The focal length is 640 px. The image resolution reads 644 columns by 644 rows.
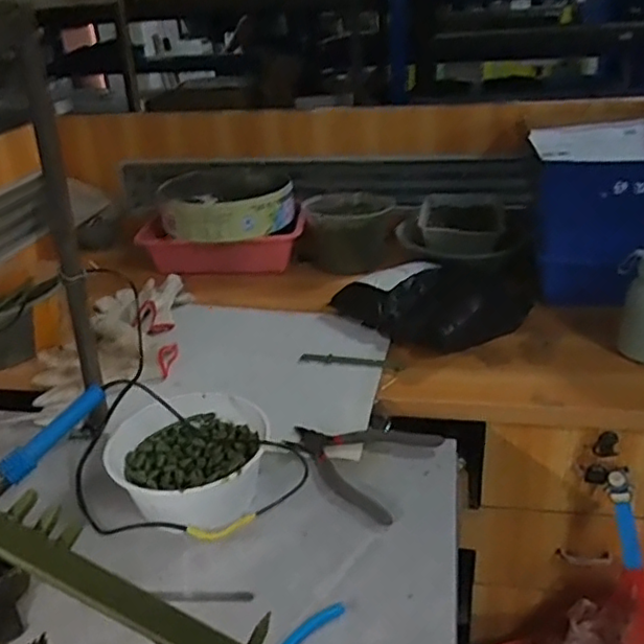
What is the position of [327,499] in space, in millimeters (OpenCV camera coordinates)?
(6, 187, 679)

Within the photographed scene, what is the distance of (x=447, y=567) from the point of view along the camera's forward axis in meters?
0.594

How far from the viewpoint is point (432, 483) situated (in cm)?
69.7

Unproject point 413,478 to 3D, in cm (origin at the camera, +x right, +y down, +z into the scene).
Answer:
(10.0, 17.1, 70.2)

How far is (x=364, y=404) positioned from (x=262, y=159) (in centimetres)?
68.0

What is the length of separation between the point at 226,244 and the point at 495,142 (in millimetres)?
540

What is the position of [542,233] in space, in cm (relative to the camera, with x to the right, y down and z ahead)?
(34.9, -14.0, 102.2)

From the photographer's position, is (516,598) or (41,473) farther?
(516,598)

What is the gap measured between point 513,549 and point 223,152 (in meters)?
0.927

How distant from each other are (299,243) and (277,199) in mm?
99

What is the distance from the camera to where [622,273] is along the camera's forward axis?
0.889 meters

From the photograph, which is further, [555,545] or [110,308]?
[110,308]

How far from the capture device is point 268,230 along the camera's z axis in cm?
116.8

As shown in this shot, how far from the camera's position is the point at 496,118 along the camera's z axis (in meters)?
1.168

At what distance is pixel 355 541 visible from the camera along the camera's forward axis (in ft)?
2.056

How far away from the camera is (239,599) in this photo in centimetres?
57.3

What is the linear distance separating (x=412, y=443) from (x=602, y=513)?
1.065 feet

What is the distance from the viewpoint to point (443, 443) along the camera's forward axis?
74.2 cm

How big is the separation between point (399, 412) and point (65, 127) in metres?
1.019

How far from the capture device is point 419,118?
1252 millimetres

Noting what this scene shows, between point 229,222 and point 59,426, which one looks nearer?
point 59,426

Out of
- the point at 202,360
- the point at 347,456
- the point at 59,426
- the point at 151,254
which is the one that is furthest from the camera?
the point at 151,254

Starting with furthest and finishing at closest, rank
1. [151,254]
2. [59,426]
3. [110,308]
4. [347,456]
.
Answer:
1. [151,254]
2. [110,308]
3. [347,456]
4. [59,426]
